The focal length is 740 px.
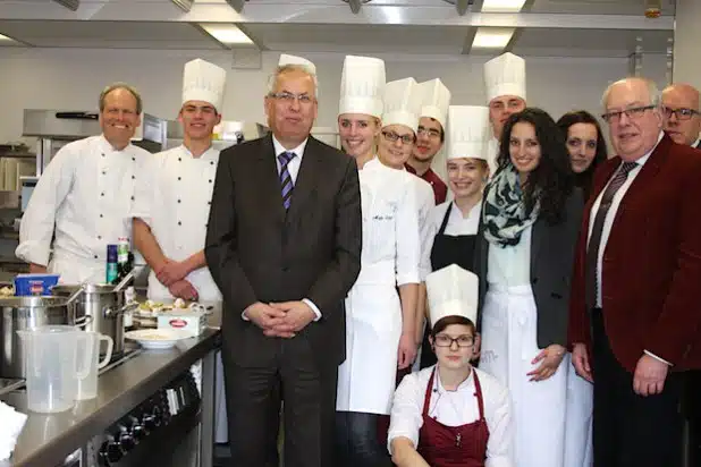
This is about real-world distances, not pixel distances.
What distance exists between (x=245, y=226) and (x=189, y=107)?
116cm

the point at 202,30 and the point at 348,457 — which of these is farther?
the point at 202,30

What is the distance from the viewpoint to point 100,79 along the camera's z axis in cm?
662

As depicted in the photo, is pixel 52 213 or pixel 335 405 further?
pixel 52 213

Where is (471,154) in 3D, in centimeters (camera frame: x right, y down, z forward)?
(41, -27, 248)

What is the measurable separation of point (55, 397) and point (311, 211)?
89 centimetres

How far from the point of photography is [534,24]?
16.2 ft

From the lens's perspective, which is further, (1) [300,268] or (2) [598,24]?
(2) [598,24]

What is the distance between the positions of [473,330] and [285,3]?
3.41 meters

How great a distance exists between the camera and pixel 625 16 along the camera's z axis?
501 centimetres

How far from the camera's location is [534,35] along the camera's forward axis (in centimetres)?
565

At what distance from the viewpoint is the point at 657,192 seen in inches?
74.9

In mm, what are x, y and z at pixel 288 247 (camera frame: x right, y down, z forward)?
(-167, 38, 1989)

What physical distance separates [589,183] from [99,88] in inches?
205

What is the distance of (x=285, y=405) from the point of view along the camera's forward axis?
2.04 metres

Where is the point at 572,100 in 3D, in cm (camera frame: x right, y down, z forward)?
(193, -116, 642)

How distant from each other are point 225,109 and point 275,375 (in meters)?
4.85

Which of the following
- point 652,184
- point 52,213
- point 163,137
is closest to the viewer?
point 652,184

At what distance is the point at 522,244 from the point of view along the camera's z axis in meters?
2.22

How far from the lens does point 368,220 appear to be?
7.61 ft

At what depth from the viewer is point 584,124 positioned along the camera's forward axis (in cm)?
267

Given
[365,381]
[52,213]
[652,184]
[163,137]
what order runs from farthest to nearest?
[163,137] → [52,213] → [365,381] → [652,184]

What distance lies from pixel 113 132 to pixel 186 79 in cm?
38
